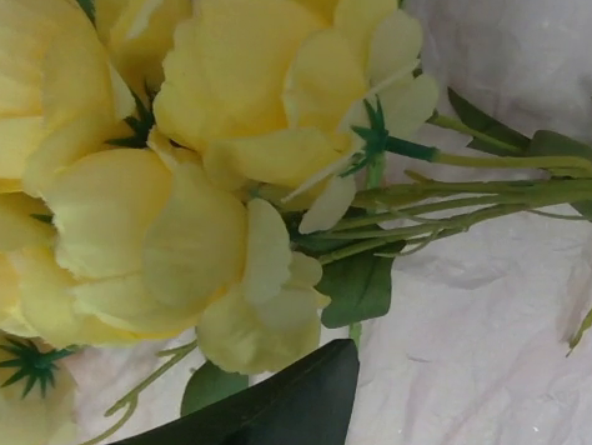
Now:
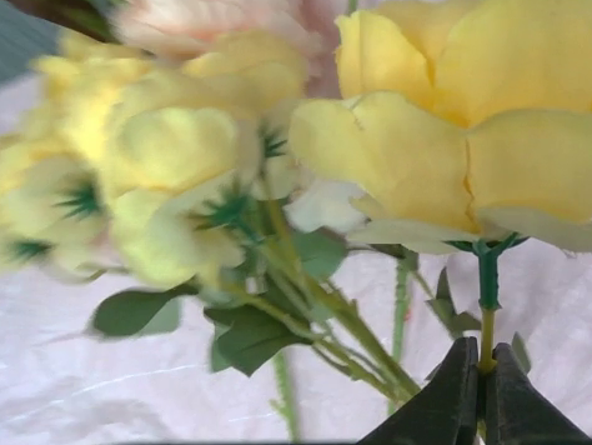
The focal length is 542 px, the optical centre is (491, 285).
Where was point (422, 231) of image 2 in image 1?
moved
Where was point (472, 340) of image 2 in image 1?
moved
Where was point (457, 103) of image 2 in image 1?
moved
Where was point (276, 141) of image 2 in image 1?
out of view
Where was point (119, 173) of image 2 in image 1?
out of view
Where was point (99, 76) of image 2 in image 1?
out of view
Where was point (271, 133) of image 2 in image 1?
out of view
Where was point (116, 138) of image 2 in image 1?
out of view
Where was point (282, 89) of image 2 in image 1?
out of view
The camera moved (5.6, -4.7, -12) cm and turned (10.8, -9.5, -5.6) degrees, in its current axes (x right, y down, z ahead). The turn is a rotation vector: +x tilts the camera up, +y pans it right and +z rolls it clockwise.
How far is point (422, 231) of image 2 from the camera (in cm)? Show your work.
Same point in image 1: it moved, so can't triangulate
Depth by eye ≈ 10.2 cm
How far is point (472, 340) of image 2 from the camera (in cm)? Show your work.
Same point in image 1: it moved, so can't triangulate
Depth by eye ≈ 14.6 cm
